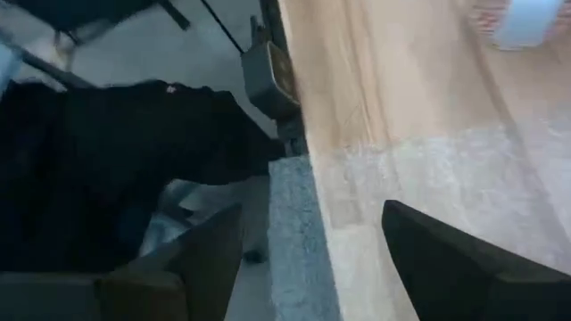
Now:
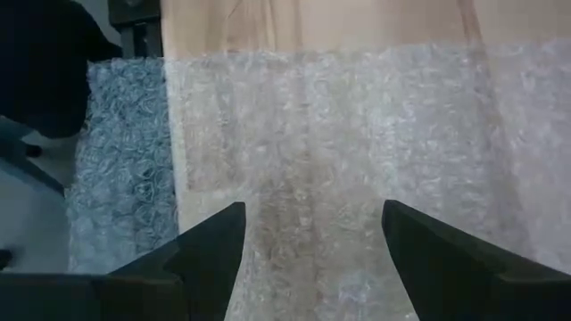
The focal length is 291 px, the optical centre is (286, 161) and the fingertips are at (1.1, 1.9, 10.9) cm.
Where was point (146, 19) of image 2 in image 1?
[296, 134]
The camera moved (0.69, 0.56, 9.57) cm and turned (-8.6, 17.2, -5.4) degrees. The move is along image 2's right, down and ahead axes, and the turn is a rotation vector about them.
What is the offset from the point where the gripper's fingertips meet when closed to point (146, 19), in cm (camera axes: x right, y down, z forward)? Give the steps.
In image 1: (296, 134)
Lens distortion: small
Without the rotation = (296, 134) rotated by (8.6, -17.2, 5.4) degrees = (211, 84)
Disparity in x = 211 - 146 = 65 px
Pixels from centre = 211 - 286 = -75 px
Depth = (focal length * move right - pixels from centre * move ahead) / disparity = (291 * 0.69 - (-75) * 9.57) / 65 = (200.79 - (-717.75)) / 65 = 918.54 / 65 = 14.1 cm
Right of the camera ≈ -6.9 cm
Down from the camera ≈ -7.0 cm
From the fingertips = (right, down, depth) - fingertips = (-6.9, -7.0, 14.1) - (1.1, 1.9, 10.9) = (-8.0, -8.9, 3.2) cm
Is that point where the fingertips would close? no
